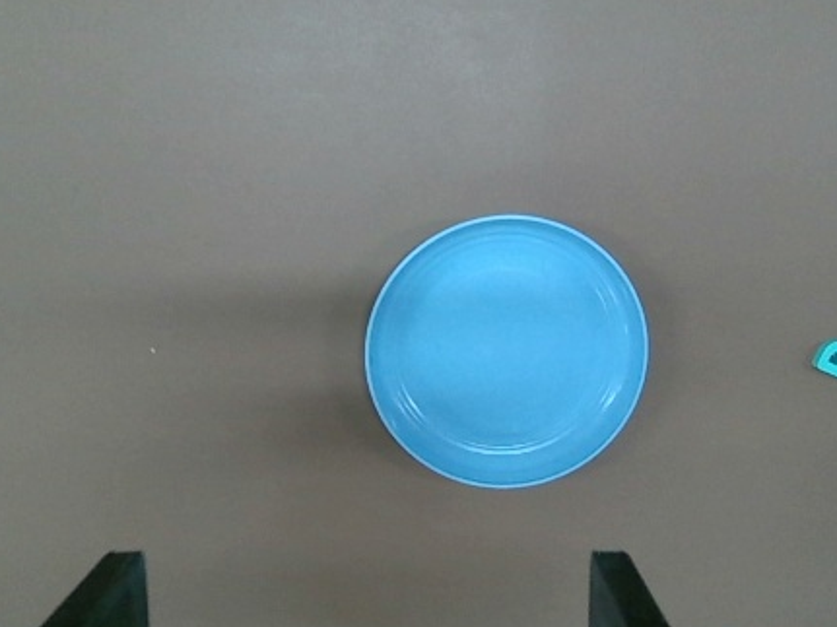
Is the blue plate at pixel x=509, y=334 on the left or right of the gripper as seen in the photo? Right
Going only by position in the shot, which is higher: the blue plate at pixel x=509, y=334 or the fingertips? The blue plate at pixel x=509, y=334
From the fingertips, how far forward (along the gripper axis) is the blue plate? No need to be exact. 37 cm
